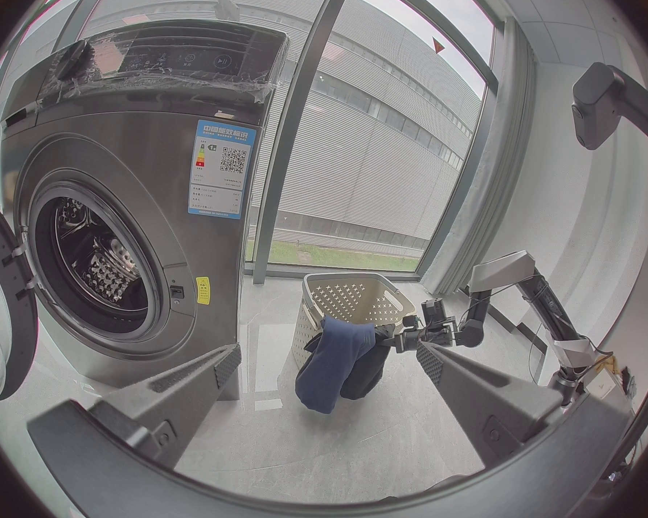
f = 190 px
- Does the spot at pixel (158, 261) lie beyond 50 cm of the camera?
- no
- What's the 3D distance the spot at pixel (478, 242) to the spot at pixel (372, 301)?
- 124.2 cm
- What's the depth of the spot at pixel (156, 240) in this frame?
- 20.4 cm
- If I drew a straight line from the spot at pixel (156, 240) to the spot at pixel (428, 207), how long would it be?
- 163.6 cm
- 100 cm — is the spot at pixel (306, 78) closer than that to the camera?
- yes
